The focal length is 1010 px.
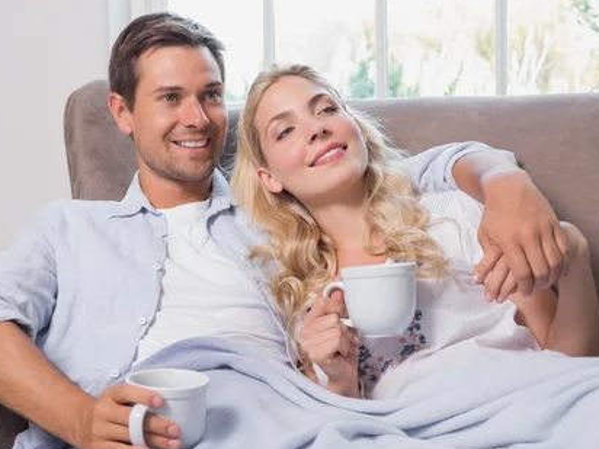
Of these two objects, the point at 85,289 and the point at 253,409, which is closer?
the point at 253,409

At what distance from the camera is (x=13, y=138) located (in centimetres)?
291

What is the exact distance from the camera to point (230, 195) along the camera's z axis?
6.22ft

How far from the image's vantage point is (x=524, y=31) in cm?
283

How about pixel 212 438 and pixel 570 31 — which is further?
pixel 570 31

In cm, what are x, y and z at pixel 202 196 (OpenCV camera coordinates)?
(-18, -5, 190)

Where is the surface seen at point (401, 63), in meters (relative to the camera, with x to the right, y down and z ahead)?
(0.30, -0.47, 2.90)

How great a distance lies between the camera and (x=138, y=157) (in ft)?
6.32

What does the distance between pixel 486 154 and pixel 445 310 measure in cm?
28

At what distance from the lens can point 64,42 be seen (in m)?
2.88

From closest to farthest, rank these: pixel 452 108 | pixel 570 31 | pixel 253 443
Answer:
pixel 253 443 < pixel 452 108 < pixel 570 31

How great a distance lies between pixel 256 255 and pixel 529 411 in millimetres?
671

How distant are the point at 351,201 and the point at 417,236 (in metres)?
0.16

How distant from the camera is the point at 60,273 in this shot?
1.69 metres

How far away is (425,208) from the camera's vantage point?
1720 millimetres

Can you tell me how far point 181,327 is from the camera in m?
1.64

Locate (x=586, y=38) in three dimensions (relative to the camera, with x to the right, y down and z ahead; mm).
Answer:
(809, -525, 2806)

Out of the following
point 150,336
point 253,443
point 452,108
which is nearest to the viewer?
point 253,443

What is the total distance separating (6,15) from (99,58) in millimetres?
319

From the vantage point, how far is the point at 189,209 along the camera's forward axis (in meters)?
1.83

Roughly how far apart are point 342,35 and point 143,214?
1.33m

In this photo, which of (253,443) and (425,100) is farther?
(425,100)

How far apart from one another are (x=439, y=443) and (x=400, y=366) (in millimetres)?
312
